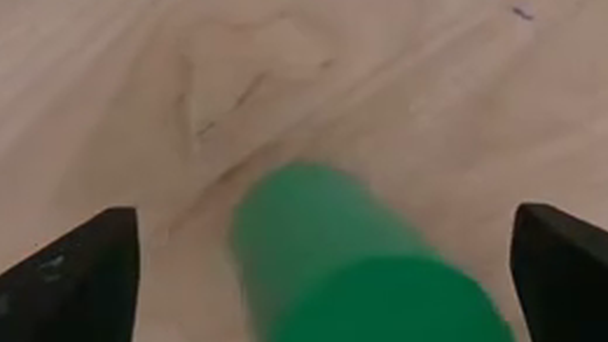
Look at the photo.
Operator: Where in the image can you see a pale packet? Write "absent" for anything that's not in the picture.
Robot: absent
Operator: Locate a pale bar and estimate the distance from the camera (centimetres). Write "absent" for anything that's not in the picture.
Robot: absent
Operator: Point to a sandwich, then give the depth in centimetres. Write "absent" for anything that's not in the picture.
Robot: absent
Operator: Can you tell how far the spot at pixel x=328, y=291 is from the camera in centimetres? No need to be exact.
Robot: 9
